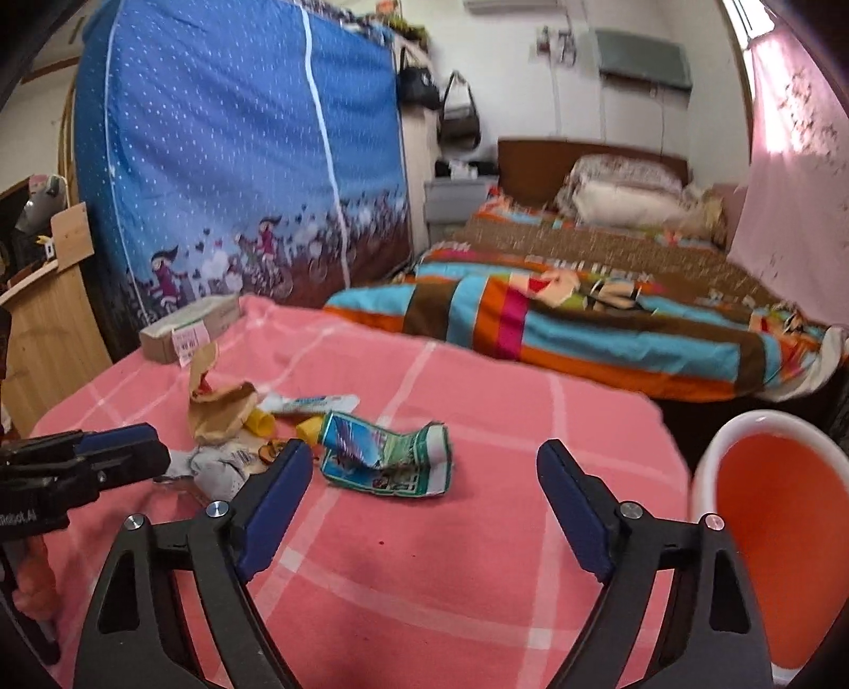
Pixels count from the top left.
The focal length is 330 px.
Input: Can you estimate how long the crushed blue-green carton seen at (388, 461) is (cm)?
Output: 6.5
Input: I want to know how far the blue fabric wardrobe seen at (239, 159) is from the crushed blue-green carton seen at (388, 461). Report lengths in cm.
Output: 95.9
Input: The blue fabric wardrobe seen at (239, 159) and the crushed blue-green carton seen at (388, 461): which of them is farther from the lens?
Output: blue fabric wardrobe
